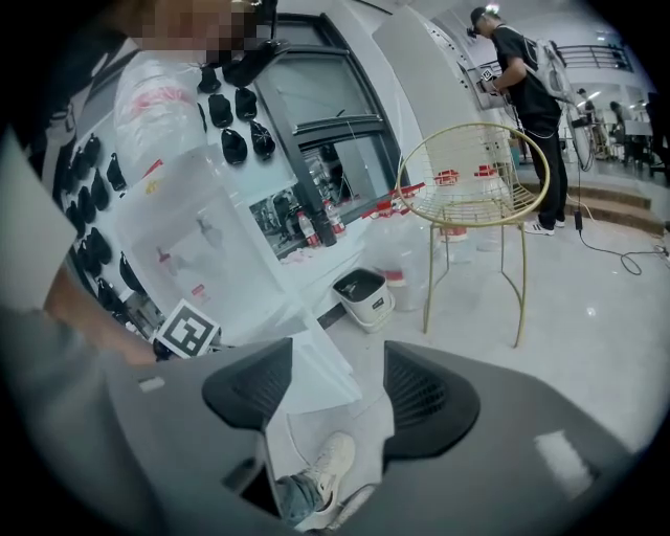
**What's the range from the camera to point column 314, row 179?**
1038mm

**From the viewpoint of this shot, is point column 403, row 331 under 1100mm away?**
Yes

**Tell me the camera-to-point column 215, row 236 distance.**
273mm

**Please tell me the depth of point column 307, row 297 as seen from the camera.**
770mm

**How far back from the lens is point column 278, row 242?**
1009mm

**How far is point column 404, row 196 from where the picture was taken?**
739mm

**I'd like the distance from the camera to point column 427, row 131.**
888mm

